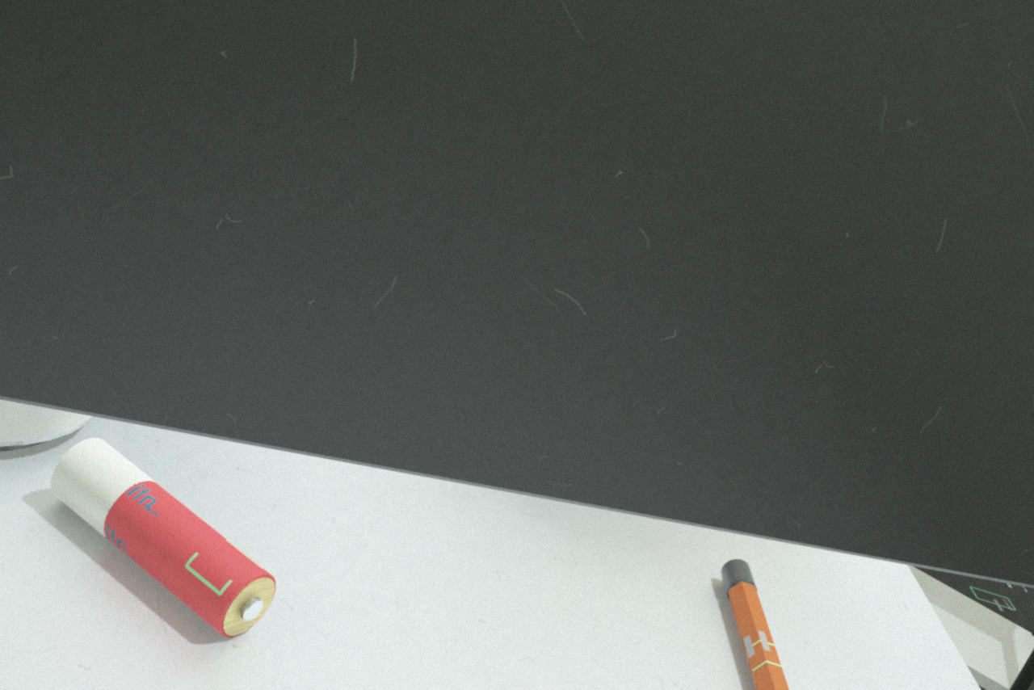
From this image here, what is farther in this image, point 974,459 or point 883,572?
point 883,572

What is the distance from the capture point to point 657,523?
0.417 metres

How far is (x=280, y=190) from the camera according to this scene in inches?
7.19

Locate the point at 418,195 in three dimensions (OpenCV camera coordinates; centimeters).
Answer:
(-1.2, -1.8, 18.8)

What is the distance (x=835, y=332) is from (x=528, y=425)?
0.145 feet

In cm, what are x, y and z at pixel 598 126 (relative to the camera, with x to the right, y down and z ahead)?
(1.0, -2.6, 19.1)

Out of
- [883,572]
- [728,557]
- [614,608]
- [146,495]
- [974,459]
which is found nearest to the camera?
[974,459]

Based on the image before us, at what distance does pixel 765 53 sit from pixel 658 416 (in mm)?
51

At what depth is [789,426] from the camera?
0.728ft

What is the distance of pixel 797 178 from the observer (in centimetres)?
20.3

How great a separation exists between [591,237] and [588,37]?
26 millimetres

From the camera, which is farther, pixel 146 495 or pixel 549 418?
pixel 146 495

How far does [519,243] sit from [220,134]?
3.9 centimetres

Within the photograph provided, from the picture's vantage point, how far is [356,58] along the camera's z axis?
0.584ft

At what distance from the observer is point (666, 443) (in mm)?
217

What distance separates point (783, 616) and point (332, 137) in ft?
0.819

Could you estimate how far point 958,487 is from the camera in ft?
0.778

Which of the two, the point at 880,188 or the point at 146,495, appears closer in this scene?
the point at 880,188

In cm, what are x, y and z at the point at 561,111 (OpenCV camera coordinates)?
(0.5, -2.8, 18.9)

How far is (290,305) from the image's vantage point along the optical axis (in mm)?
190

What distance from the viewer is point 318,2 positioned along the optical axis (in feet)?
0.571

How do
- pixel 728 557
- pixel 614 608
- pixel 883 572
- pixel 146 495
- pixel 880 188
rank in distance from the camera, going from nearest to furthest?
1. pixel 880 188
2. pixel 146 495
3. pixel 614 608
4. pixel 728 557
5. pixel 883 572

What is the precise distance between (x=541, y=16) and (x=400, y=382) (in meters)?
0.049
